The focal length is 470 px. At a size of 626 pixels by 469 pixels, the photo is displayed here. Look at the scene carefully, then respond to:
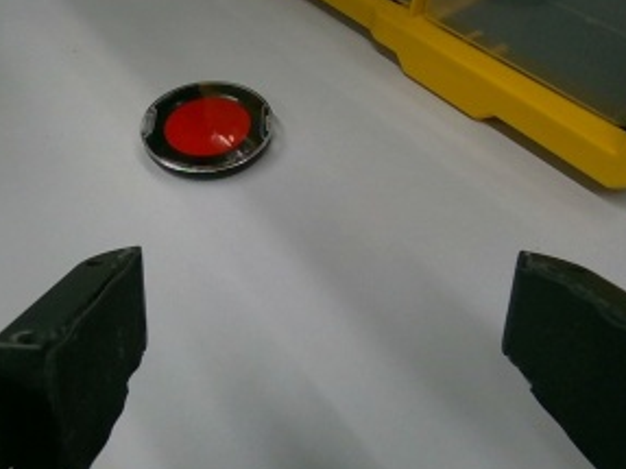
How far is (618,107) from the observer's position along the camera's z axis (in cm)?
19.8

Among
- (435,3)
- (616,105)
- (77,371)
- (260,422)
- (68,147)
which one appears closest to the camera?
(77,371)

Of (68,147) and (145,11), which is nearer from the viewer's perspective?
(68,147)

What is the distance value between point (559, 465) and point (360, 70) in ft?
0.662

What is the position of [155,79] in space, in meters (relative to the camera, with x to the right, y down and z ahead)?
(-0.086, -0.084, 0.252)

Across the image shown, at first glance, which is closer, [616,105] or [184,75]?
[616,105]

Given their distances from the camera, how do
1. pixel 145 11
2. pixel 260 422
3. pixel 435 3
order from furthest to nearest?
pixel 145 11
pixel 435 3
pixel 260 422

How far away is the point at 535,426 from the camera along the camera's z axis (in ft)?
0.499

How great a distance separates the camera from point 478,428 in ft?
0.495

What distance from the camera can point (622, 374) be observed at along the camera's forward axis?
0.244 ft

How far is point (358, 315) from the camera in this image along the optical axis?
173mm

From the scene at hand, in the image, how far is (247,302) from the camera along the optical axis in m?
0.174

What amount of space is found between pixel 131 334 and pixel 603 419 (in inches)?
3.16

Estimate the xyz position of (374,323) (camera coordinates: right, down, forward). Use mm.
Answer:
(21, 32, 171)

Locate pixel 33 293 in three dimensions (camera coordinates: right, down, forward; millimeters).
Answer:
(-106, 22, 171)

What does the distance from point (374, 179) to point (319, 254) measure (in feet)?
0.155

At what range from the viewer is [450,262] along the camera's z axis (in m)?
0.188

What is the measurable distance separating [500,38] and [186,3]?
0.194m

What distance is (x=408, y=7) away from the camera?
0.250m

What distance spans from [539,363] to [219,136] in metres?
0.165

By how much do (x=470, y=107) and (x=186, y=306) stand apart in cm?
16.4

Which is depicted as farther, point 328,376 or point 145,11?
point 145,11

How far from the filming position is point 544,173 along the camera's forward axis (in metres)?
0.219
